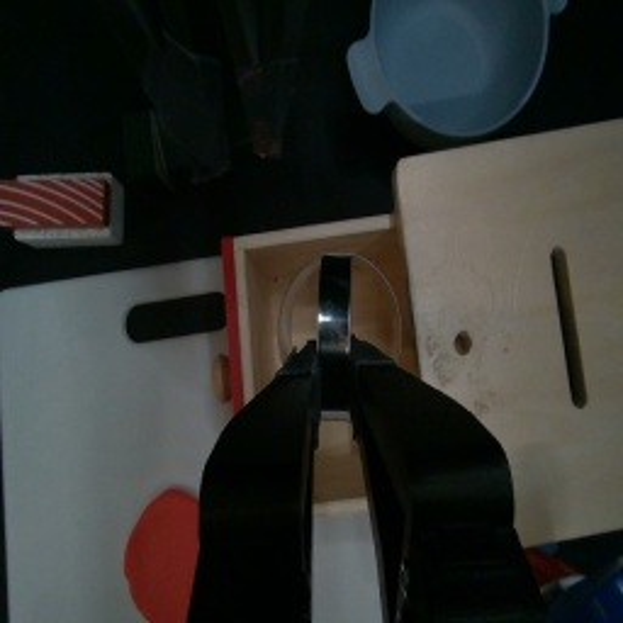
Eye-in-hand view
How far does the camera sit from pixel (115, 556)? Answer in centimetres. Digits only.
26.5
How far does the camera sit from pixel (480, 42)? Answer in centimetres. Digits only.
29.9
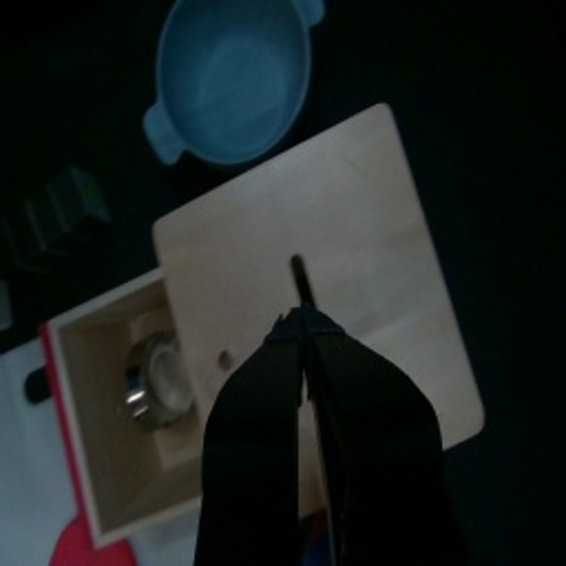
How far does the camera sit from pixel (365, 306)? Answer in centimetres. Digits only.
19.1
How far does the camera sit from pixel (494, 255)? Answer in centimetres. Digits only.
27.7
